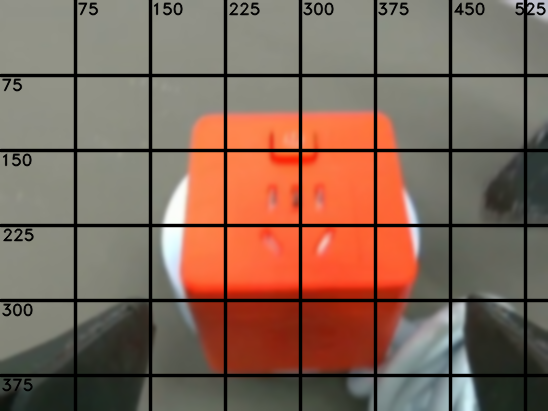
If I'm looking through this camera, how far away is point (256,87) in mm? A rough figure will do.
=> About 298 mm from the camera.
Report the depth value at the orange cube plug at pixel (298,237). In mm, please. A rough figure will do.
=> I'd estimate 133 mm.
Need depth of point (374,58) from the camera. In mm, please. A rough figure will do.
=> It's roughly 312 mm from the lens.
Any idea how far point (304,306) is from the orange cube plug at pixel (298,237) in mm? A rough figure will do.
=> Around 17 mm.
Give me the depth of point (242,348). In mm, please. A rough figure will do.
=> About 153 mm.
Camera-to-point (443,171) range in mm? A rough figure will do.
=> 260 mm from the camera.
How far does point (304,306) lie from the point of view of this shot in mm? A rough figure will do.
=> About 133 mm from the camera.
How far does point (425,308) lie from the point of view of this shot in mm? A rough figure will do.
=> Approximately 217 mm.
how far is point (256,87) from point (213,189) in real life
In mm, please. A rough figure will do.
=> Somewhere around 166 mm.
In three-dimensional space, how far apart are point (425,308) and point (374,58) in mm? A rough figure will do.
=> It comes to 158 mm.
